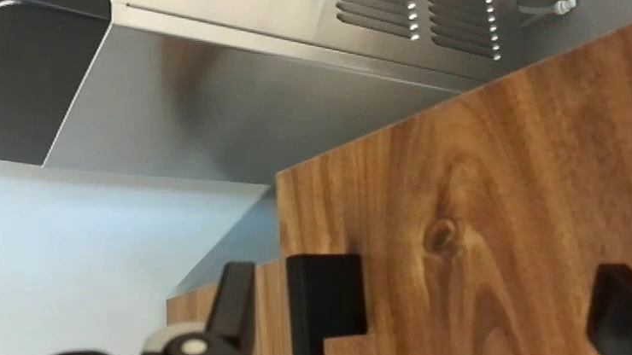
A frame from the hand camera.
If I'm looking through this camera, how far away is the surface at (254, 62)? Tell me briefly.
Answer: Depth: 543 mm.
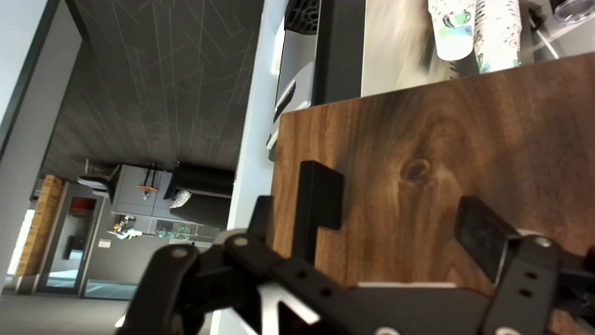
If I'm looking through this camera, how far away is the surface at (150, 192)? Tell me briefly.
Answer: Depth: 5572 mm.
